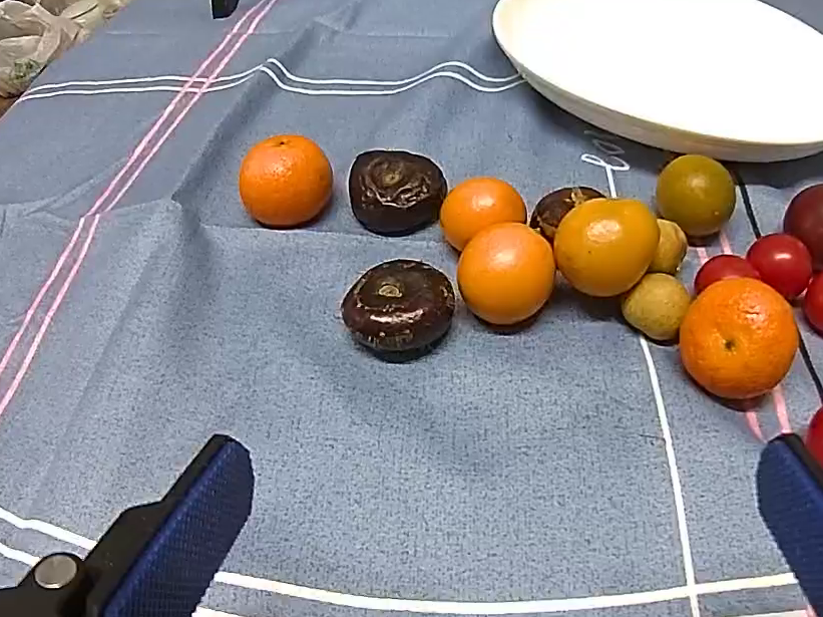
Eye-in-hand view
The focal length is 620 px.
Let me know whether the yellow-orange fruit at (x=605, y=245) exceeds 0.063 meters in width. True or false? False
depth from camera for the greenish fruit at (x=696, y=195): 0.266 meters
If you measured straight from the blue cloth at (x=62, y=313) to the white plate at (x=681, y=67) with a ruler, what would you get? 0.400 meters
